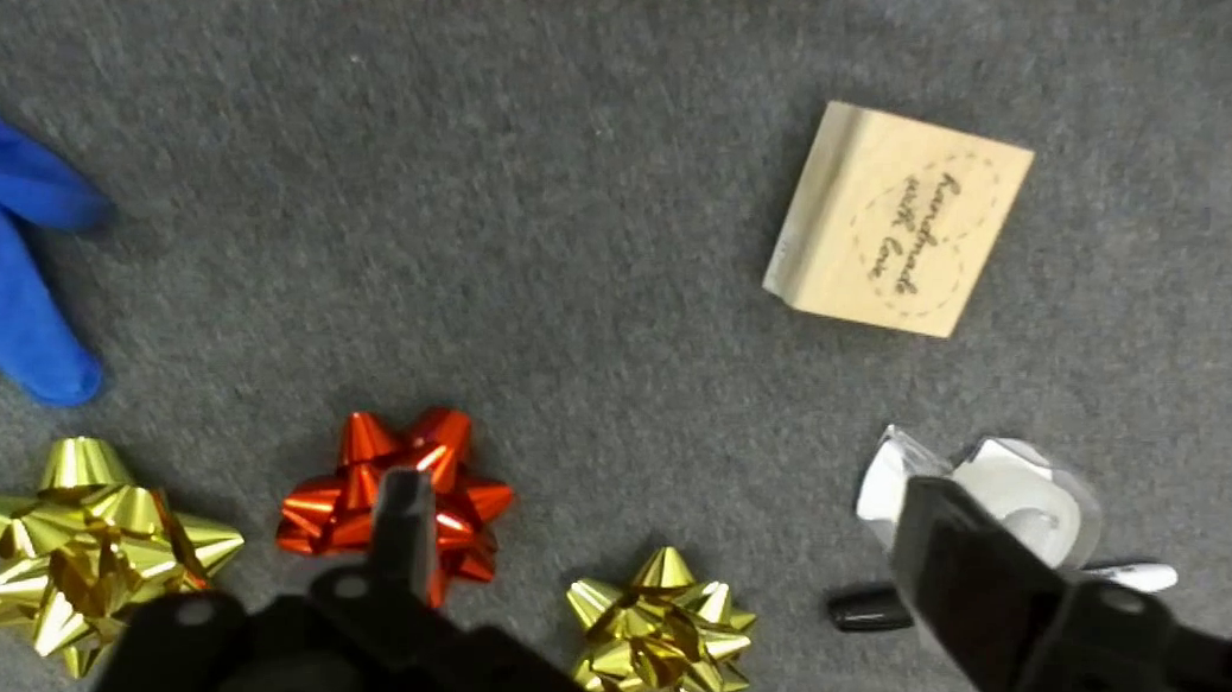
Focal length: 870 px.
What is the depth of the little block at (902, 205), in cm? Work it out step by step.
Actual size: about 5.1 cm
Endpoints: (859, 323), (932, 125)
Size in pixels = sqrt((932 - 859)^2 + (323 - 125)^2) = 211 px
Depth = focal length * actual size / size in pixels = 870 * 5.1 / 211 = 21.0 cm
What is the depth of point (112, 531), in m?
0.227
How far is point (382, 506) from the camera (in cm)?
14.0
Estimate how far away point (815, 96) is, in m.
0.227
